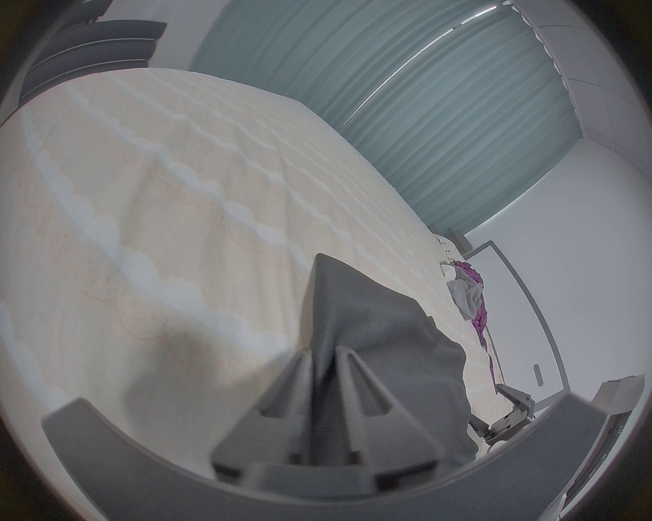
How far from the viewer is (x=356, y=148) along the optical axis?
1323 mm

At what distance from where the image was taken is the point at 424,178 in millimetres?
1389

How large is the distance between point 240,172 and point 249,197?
3.5 centimetres

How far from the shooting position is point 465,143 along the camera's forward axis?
1079 millimetres

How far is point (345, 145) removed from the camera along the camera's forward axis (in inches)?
32.33

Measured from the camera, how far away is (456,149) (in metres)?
1.14

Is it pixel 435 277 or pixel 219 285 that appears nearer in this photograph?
pixel 219 285

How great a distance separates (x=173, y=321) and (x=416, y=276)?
1.240ft

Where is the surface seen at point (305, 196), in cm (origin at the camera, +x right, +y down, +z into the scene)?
(-2.5, -7.7, 20.4)

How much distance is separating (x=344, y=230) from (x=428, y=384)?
0.687 feet

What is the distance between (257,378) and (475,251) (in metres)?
2.02

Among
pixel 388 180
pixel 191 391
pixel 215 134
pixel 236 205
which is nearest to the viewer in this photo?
pixel 191 391

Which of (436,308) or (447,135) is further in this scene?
(447,135)

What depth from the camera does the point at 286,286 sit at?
0.12 metres

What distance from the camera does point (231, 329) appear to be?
3.17 inches

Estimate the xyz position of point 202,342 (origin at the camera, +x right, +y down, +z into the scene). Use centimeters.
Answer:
(-5.8, 3.8, 6.8)

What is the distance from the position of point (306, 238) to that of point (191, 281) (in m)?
0.10

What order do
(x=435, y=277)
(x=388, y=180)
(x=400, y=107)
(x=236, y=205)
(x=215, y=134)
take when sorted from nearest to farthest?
(x=236, y=205)
(x=215, y=134)
(x=435, y=277)
(x=400, y=107)
(x=388, y=180)

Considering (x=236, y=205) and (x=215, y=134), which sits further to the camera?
(x=215, y=134)

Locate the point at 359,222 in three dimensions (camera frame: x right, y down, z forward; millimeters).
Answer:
(55, -62, 278)

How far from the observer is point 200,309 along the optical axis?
0.244ft

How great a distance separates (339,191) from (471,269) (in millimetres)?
739

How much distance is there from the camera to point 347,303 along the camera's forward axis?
13.0 cm
